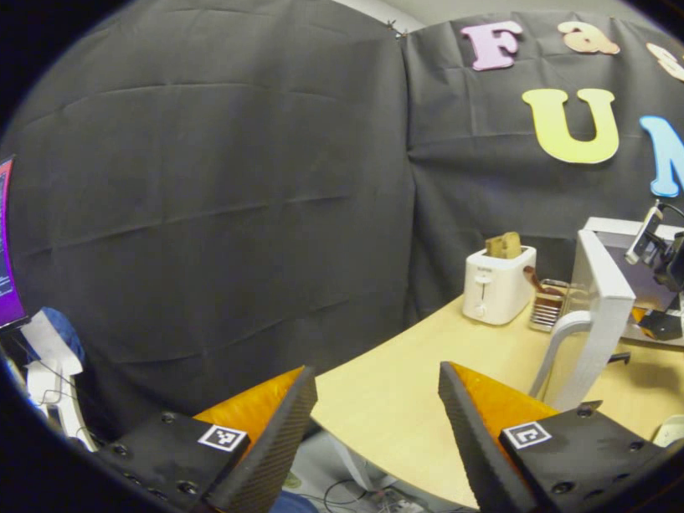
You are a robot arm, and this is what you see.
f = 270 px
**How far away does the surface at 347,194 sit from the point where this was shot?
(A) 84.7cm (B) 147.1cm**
A

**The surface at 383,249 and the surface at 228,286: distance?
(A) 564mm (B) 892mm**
A

